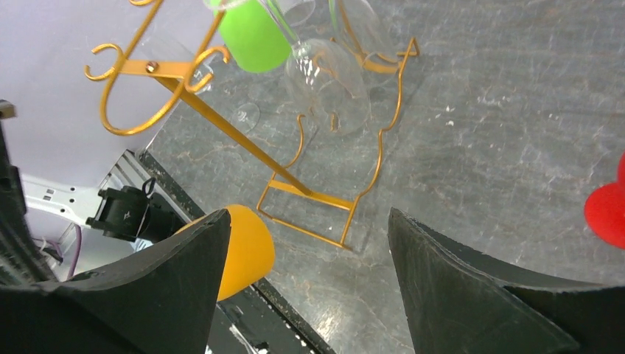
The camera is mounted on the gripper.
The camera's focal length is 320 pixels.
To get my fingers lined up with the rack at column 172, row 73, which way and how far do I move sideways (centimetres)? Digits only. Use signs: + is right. -9.1
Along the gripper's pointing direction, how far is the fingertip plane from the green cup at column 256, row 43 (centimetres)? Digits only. 27.5
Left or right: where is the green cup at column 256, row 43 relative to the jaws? left
